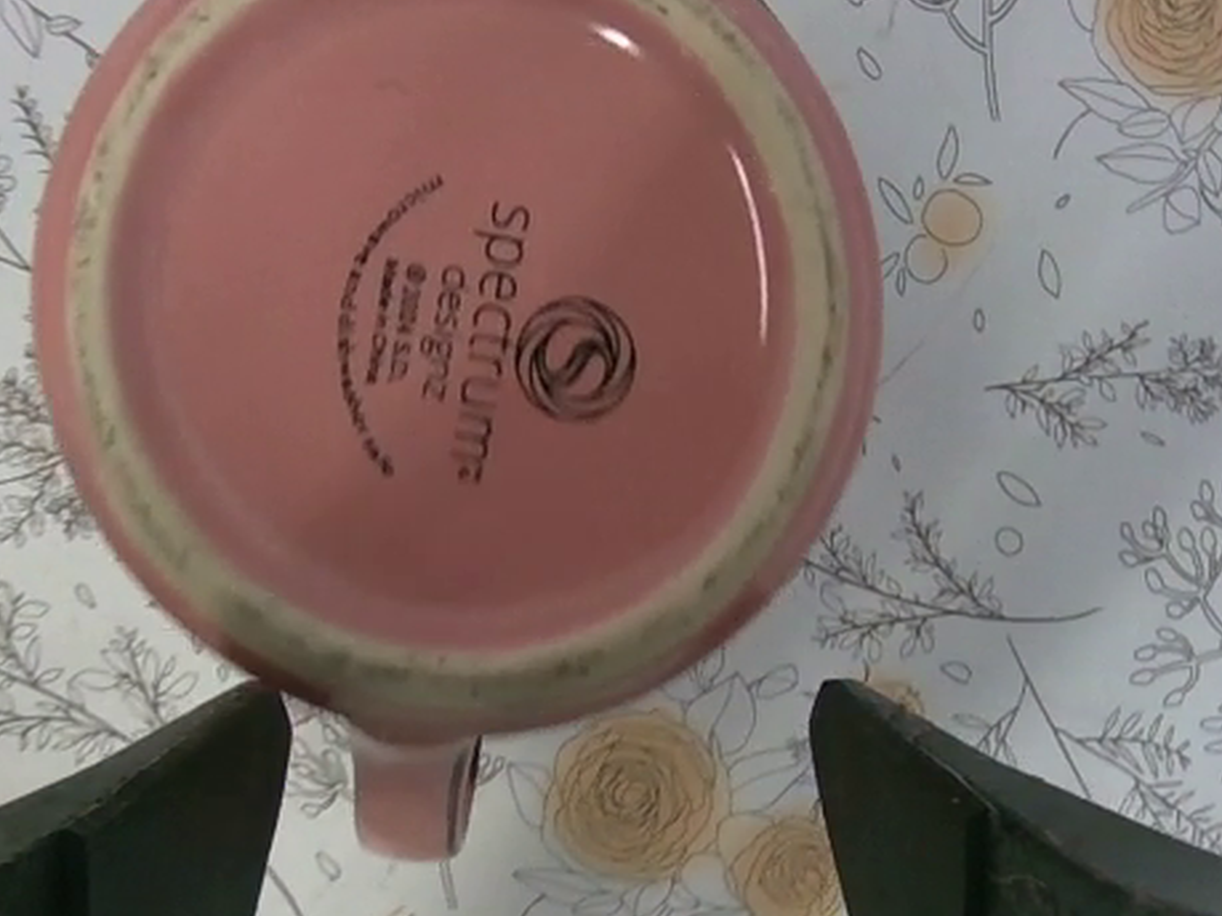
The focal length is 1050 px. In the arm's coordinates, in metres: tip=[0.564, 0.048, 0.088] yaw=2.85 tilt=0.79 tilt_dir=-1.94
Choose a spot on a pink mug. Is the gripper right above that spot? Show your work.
Pink mug: at (456, 278)
Spot straight below the gripper: (518, 637)
Offset right in the picture ≈ -0.010 m
Offset up in the picture ≈ 0.052 m
Picture right, in the arm's axes = (cos(yaw), sin(yaw)) = (cos(2.85), sin(2.85)) = (-0.958, 0.287)
Picture up, in the arm's axes = (-sin(yaw), cos(yaw)) = (-0.287, -0.958)
Move = offset right * picture right + offset up * picture up = -0.010 * (-0.958, 0.287) + 0.052 * (-0.287, -0.958) = (-0.005, -0.053) m
New position = tip + move = (0.564, 0.048) + (-0.005, -0.053) = (0.559, -0.005) m
Distance to move = sqrt((-0.005)^2 + (-0.053)^2) = 0.053 m
Lined up (within 0.02 m)? 0.053 >= 0.02, so no
